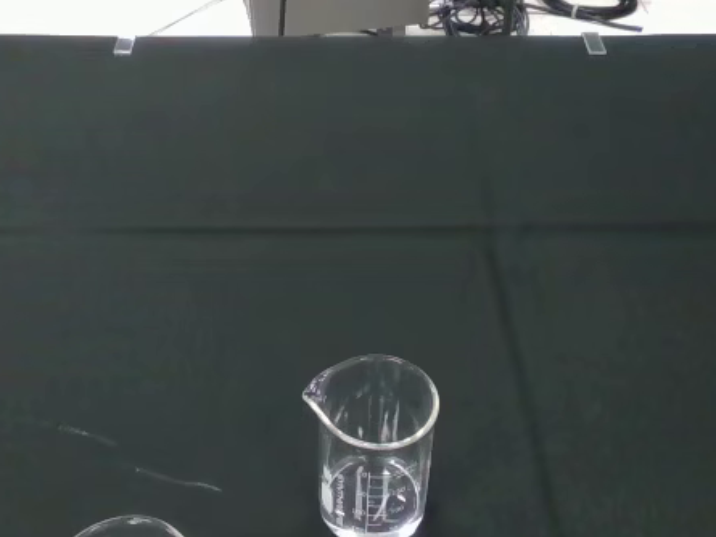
<question>distance camera the spot at [544, 383]
(in cm) Round it. Number only.</question>
<answer>68</answer>
<question>Depth estimate for the spot at [275, 0], please. (in cm) Round it. Number only.</question>
<answer>217</answer>
<question>The spot at [185, 471] is it farther from camera than the spot at [586, 58]? (Y/N)</question>
<answer>N</answer>
<question>I need the actual distance from the spot at [586, 58] to the spot at [486, 471], not the on-screen one. (in cm) Round it. Number only.</question>
<answer>56</answer>
<question>How far away does the spot at [486, 471] sit from the point where this was shot? (in cm) Round it. Number only.</question>
<answer>62</answer>
<question>Tell me the distance from the camera to the spot at [571, 240]. (in cm) Round it. Number only.</question>
<answer>80</answer>
